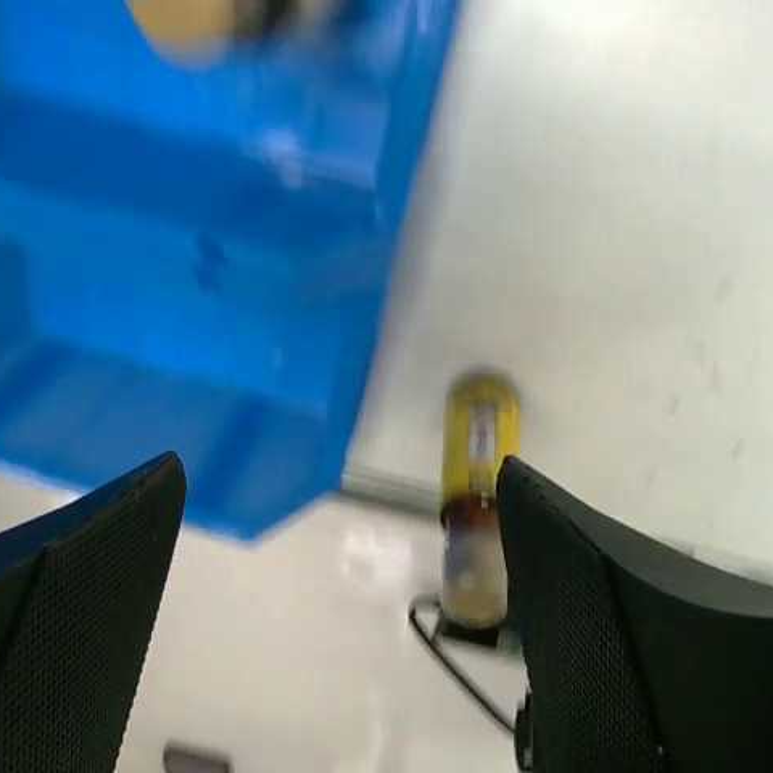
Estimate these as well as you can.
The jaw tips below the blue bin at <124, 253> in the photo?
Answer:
Yes.
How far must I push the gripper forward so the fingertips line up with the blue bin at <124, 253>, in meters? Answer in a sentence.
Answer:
Measured along the approach axis, the fingertips are short of the blue bin at <124, 253> by 0.114 m.
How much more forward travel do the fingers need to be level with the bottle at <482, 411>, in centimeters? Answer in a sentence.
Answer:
In the pointing direction, the distance still to close between the jaws and the bottle at <482, 411> is 12.4 cm.
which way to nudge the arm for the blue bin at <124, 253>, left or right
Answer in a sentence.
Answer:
To reach the blue bin at <124, 253>, the hand has to go left.
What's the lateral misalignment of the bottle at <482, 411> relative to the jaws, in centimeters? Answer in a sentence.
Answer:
The lateral offset of the bottle at <482, 411> from the gripper fingertips is 6.7 cm to the right.
